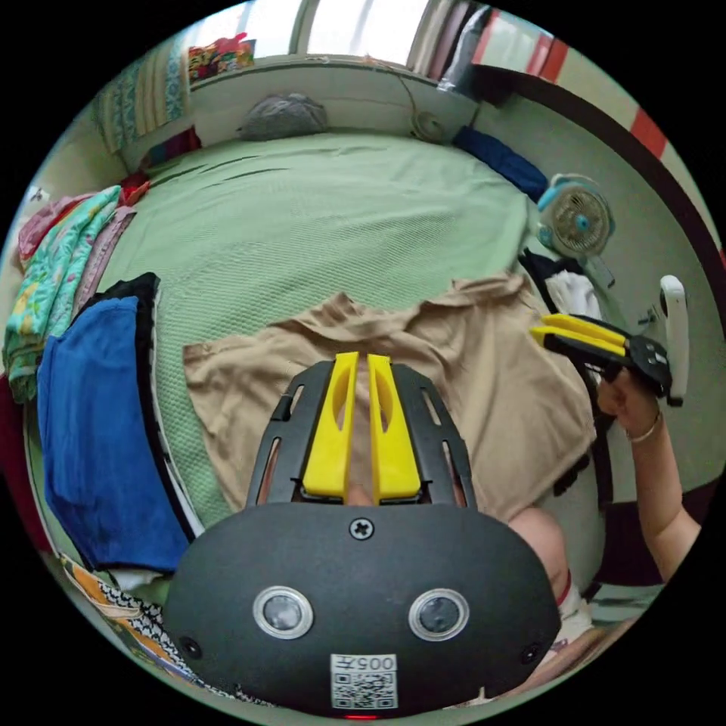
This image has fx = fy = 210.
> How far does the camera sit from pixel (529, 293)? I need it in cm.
Approximately 33.4 centimetres
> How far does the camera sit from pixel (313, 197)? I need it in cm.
Approximately 35.2 centimetres
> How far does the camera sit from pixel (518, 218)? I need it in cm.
Approximately 45.0 centimetres
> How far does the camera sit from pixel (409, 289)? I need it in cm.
Approximately 29.5 centimetres
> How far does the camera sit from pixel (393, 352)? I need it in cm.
Approximately 24.8 centimetres
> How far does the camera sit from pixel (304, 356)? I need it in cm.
Approximately 23.1 centimetres
